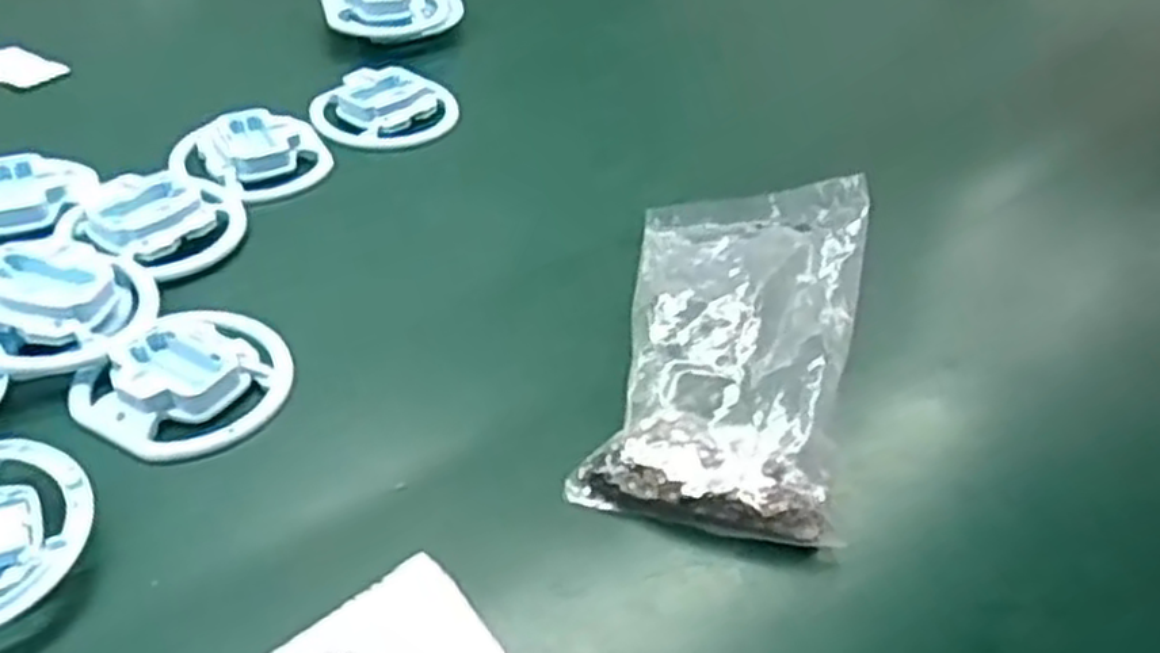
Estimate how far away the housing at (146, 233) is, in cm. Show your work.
Opposite edges: (71, 231), (247, 230)
Physical size ≈ 10.5 cm
Size in pixels = √((247 - 71)² + (231 - 230)²) = 176 px
Focal length ≈ 1000 px
Distance from the camera = focal length × physical size / size in pixels = 1000 × 10.5 / 176 = 59.7 cm
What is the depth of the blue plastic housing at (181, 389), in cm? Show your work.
Opposite edges: (69, 386), (293, 386)
Physical size ≈ 11.2 cm
Size in pixels = 293 - 69 = 224 px
Distance from the camera = focal length × physical size / size in pixels = 1000 × 11.2 / 224 = 50.0 cm
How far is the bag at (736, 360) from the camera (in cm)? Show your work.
Opposite edges: (832, 177), (788, 546)
Physical size ≈ 19.0 cm
Size in pixels = √((832 - 788)² + (546 - 177)²) = 372 px
Distance from the camera = focal length × physical size / size in pixels = 1000 × 19.0 / 372 = 51.1 cm
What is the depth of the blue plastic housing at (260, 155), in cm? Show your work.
Opposite edges: (195, 128), (320, 182)
Physical size ≈ 8.9 cm
Size in pixels = √((320 - 195)² + (182 - 128)²) = 136 px
Distance from the camera = focal length × physical size / size in pixels = 1000 × 8.9 / 136 = 65.4 cm
